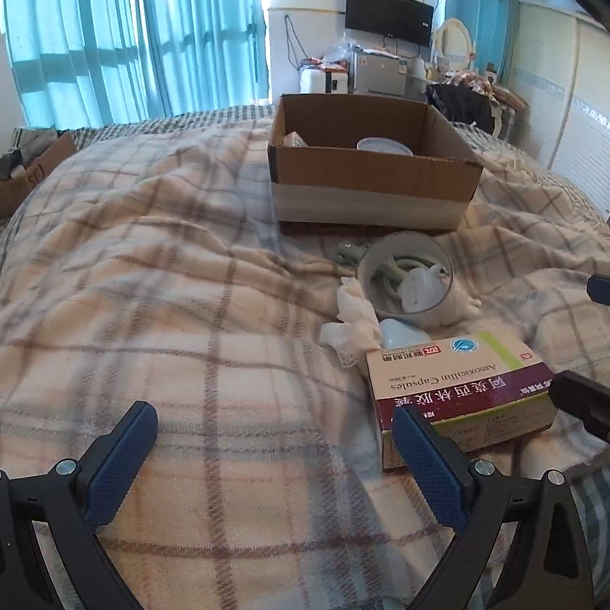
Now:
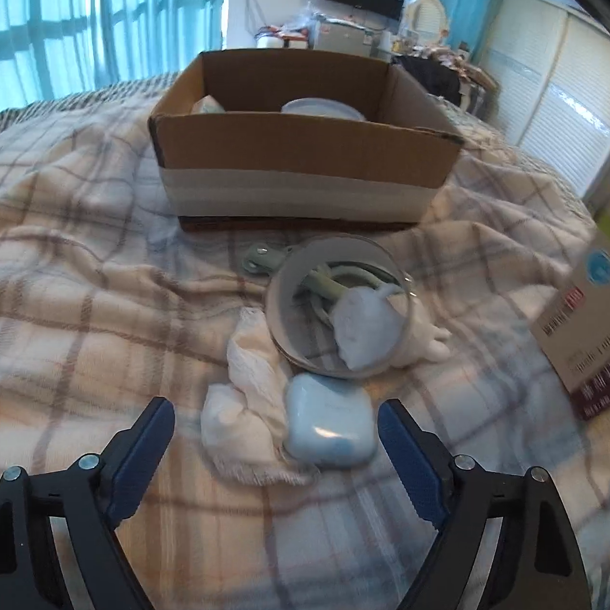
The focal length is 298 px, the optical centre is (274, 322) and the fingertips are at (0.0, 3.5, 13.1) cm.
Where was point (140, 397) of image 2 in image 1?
[273, 327]
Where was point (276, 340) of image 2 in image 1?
[367, 297]
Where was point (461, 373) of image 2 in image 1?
[490, 322]
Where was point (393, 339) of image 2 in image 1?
[442, 295]
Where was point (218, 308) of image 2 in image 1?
[318, 283]
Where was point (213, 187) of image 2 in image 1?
[312, 200]
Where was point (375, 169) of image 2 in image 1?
[422, 189]
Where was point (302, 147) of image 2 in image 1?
[374, 174]
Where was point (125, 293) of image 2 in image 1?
[255, 265]
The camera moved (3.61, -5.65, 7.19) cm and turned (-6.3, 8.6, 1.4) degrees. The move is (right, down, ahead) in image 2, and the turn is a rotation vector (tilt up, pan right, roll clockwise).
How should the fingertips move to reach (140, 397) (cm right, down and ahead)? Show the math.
In image 1: (273, 327)
Lens distortion: too large to triangulate
Estimated depth ~ 13.6 cm
Right of the camera ~ -6.8 cm
Down from the camera ~ 3.8 cm
From the fingertips = (right, down, depth) - fingertips = (-6.8, 3.8, 13.6) - (0.0, 3.5, 13.1) = (-6.8, 0.3, 0.5) cm
Between the fingers? no
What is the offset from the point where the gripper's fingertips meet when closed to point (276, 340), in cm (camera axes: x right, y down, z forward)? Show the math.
In image 1: (367, 297)
Lens distortion: small
With the camera's turn undone = (367, 297) rotated by (6.3, -8.6, -1.4) degrees = (320, 263)
Shift in y = 263 - 340 = -77 px
Pixels from centre = 263 - 322 = -59 px
Depth = (focal length * move down - pixels from centre * move ahead) / shift = (298 * (-5.65) - (-59) * 7.19) / (-77) = (-1683.7 - (-424.21)) / (-77) = -1259.49 / (-77) = 16.4 cm
Right of the camera = (x - centre x) * depth / focal length = (276 - 274) * 16.4 / 298 = 0.1 cm
Down from the camera = (y - centre y) * depth / focal length = (340 - 322) * 16.4 / 298 = 1.0 cm
From the fingertips = (right, down, depth) - fingertips = (0.1, 1.0, 16.4) - (0.0, 3.5, 13.1) = (0.1, -2.5, 3.3) cm
Between the fingers? no
